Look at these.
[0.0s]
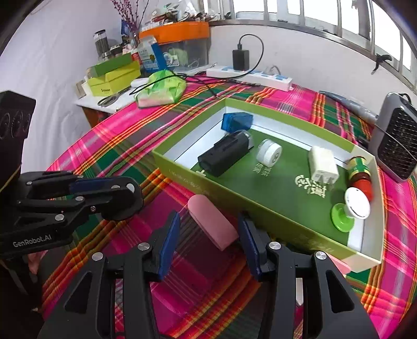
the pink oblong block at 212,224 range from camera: 11.3 centimetres
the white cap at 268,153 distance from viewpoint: 15.2 centimetres
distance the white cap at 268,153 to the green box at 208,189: 7.3 centimetres
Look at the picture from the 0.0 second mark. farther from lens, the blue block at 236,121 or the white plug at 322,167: the blue block
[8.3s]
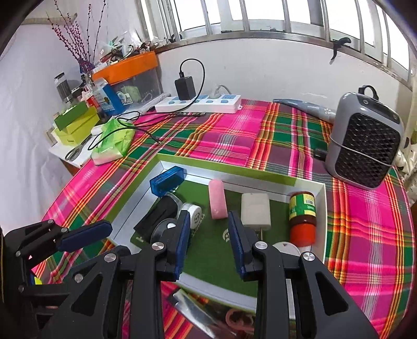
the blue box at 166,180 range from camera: 20.4 centimetres
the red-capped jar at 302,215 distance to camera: 13.6 centimetres
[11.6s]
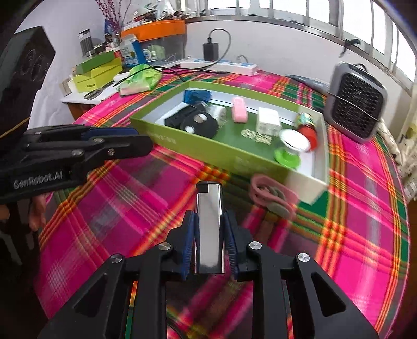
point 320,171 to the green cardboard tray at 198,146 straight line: 12.9 centimetres
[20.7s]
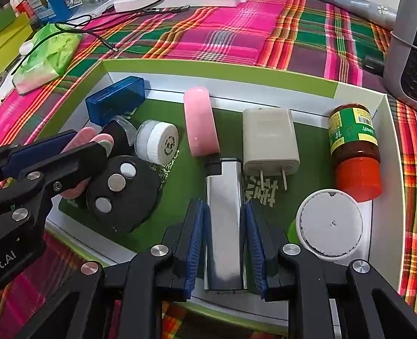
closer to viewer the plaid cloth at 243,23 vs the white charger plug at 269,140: the white charger plug
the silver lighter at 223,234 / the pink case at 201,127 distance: 6.4 centimetres
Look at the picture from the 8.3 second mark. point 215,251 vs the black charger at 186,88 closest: point 215,251
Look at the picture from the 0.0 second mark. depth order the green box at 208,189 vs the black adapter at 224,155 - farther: the black adapter
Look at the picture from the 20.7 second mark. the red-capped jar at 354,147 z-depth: 10.7 centimetres
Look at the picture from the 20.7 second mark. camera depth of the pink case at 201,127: 13.8 centimetres
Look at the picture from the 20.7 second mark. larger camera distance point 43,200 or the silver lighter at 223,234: the silver lighter at 223,234
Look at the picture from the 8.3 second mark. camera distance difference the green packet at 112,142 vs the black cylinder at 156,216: 12.8 centimetres
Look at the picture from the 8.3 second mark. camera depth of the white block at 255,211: 16.1 centimetres
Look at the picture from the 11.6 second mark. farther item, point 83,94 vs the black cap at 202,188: point 83,94
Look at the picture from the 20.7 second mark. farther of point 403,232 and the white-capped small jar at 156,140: the white-capped small jar at 156,140
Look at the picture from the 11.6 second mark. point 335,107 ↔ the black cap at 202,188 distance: 26.4 centimetres
